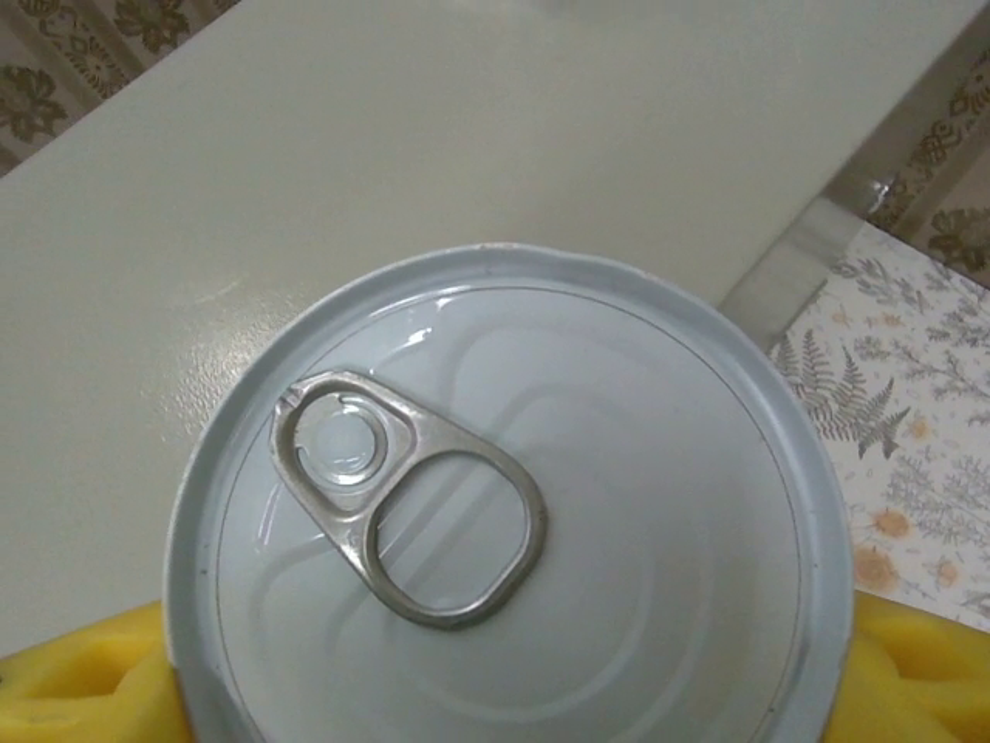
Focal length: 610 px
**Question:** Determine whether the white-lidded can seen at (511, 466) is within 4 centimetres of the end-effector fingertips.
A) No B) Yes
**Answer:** B) Yes

